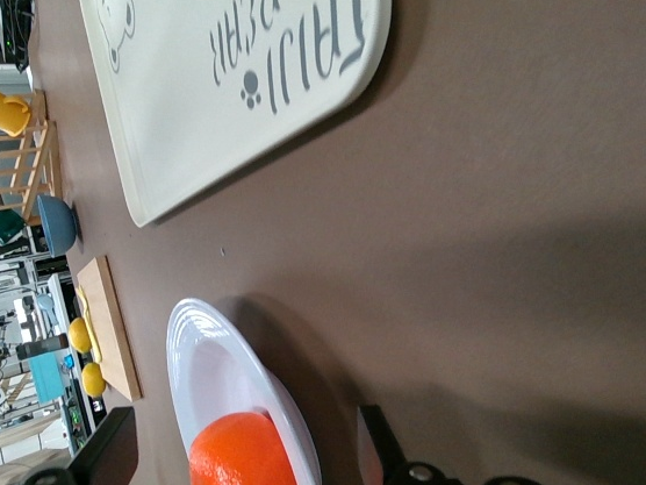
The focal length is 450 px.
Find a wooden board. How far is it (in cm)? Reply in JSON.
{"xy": [94, 278], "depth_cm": 78.3}
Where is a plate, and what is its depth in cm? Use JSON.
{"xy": [219, 377], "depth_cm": 34.5}
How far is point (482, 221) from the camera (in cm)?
14.3
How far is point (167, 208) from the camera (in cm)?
36.6
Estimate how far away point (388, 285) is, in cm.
18.6
